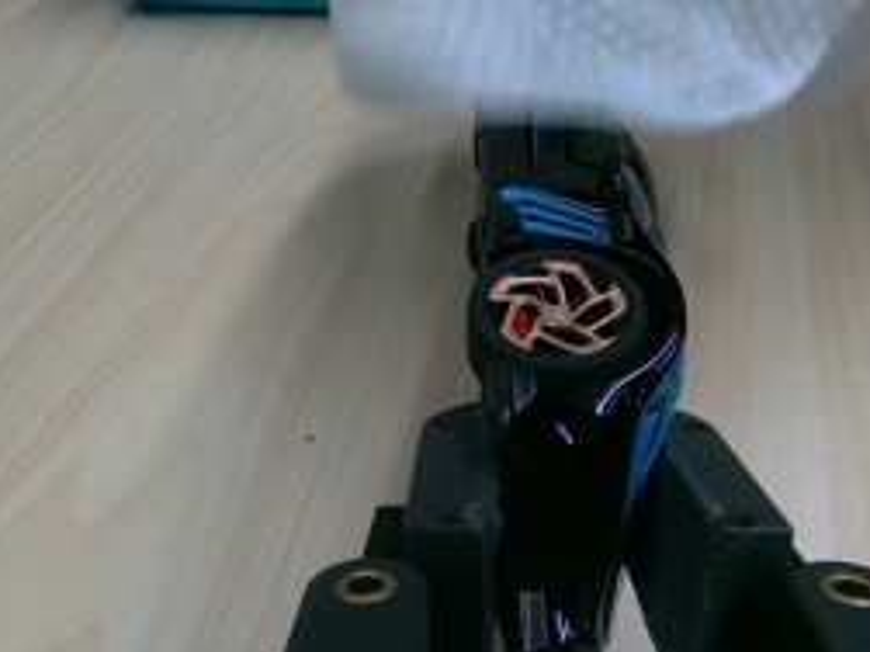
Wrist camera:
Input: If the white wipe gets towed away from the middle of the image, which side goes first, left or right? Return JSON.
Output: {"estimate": "right"}
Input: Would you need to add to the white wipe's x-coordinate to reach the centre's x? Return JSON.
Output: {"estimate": "no"}
